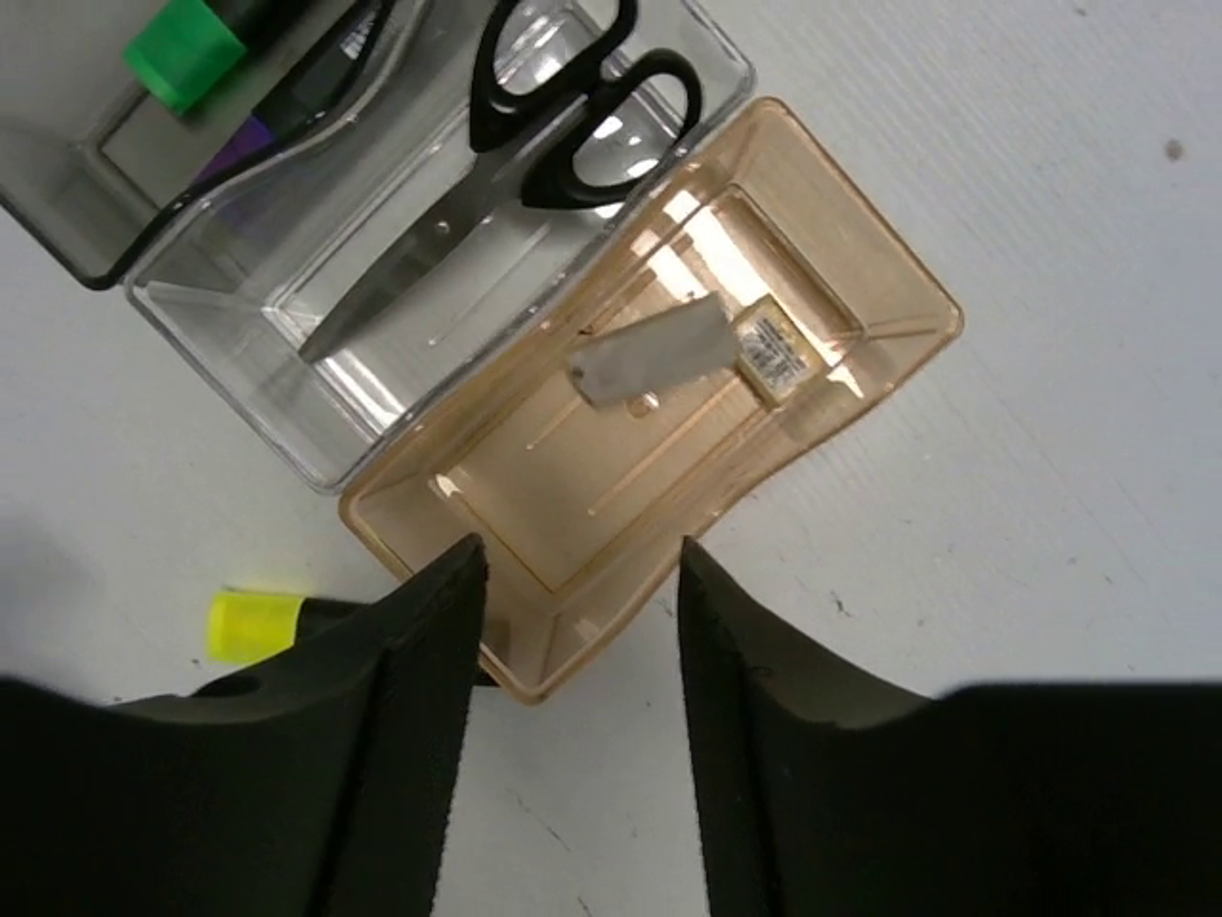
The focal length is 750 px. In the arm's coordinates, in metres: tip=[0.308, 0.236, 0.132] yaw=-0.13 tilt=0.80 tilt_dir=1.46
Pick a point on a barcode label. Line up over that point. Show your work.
Barcode label: at (778, 362)
Going straight down, the gripper lands at: (599, 486)
Gap right in the image ≈ 0.061 m
Gap up in the image ≈ 0.043 m
Image right, in the arm's axes = (cos(yaw), sin(yaw)) = (cos(-0.13), sin(-0.13)) = (0.992, -0.130)
Image up, in the arm's axes = (-sin(yaw), cos(yaw)) = (0.130, 0.992)
Move = gap right × image right + gap up × image up = 0.061 × (0.992, -0.130) + 0.043 × (0.130, 0.992) = (0.066, 0.035) m
Goal = tip + move = (0.308, 0.236) + (0.066, 0.035) = (0.374, 0.271) m
Length of the move = √(0.066² + 0.035²) = 0.075 m
Lined up before the move (within 0.02 m)? 0.075 ≥ 0.02, so no
